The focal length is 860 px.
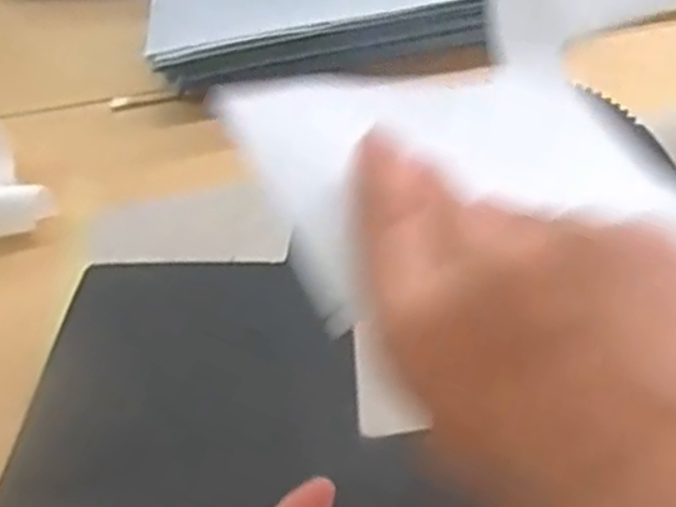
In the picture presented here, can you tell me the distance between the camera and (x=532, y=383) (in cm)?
17.8

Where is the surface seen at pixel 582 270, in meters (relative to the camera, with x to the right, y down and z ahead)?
(0.054, 0.004, 0.185)

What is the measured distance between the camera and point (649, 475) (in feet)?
0.571

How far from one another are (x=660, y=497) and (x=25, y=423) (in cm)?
40.3

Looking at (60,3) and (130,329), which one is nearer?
(130,329)

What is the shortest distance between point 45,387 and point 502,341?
1.260ft

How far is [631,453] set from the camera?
0.573ft

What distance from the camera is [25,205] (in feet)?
1.879

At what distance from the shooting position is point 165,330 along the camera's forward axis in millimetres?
523

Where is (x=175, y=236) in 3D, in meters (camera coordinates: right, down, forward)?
(-0.094, -0.012, 0.558)

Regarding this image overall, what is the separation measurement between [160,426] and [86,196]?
0.548 feet

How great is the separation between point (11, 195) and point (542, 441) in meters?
0.461

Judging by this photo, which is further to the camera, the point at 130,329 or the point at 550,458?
the point at 130,329

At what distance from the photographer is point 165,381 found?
516 millimetres

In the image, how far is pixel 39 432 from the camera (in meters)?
0.502

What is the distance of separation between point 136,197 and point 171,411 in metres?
0.150

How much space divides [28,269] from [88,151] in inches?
3.76

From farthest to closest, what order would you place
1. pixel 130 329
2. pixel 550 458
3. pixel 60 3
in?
pixel 60 3 → pixel 130 329 → pixel 550 458

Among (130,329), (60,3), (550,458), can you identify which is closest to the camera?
(550,458)

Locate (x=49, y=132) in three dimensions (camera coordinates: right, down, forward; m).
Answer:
(-0.185, -0.082, 0.620)

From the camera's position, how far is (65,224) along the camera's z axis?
0.580m

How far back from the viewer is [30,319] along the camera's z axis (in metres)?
0.538
